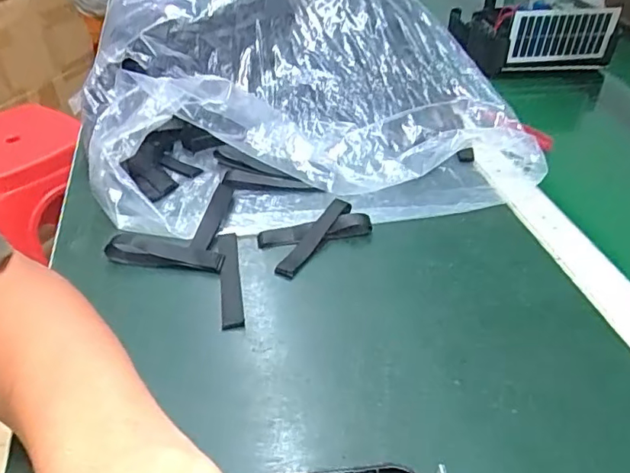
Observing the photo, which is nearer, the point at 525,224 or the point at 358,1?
the point at 525,224

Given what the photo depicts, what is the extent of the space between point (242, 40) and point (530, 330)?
0.475 metres

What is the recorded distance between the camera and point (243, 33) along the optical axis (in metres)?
0.658

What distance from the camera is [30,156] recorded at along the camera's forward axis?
1235 millimetres

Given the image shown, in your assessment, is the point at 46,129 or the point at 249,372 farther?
the point at 46,129

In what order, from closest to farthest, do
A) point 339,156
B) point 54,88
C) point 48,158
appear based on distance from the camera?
point 339,156
point 48,158
point 54,88

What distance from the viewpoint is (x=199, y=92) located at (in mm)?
541

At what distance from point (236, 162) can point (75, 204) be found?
16.2 centimetres

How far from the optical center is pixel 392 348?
14.55 inches

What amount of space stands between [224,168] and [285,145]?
2.88 inches

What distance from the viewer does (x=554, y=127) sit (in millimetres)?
793

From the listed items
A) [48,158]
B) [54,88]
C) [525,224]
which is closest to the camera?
[525,224]

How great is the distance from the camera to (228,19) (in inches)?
25.63

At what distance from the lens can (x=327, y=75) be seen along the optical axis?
0.638m

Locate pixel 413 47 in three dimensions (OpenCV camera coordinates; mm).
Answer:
(117, -225, 648)

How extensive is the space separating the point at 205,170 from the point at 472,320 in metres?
0.301

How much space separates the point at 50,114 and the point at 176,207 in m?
1.009

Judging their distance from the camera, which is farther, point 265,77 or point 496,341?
point 265,77

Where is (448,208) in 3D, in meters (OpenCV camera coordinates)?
(0.122, -0.025, 0.496)

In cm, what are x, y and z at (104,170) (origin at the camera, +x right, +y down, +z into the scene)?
(-19.3, -6.0, 49.5)

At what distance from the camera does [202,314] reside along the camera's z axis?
0.401 meters

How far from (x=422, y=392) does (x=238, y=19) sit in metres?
0.501

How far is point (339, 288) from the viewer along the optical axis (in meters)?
0.416
